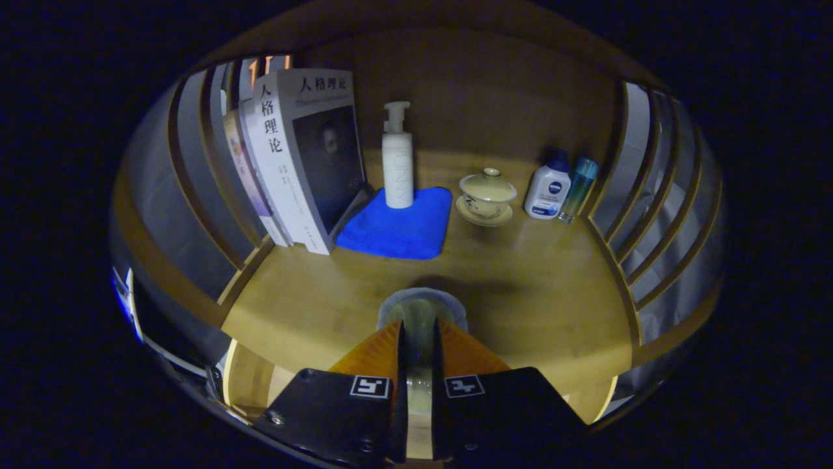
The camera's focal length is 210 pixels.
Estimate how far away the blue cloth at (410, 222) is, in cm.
28.2
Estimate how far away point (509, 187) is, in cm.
27.1
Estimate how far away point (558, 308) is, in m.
0.189
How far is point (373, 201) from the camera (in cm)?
32.3
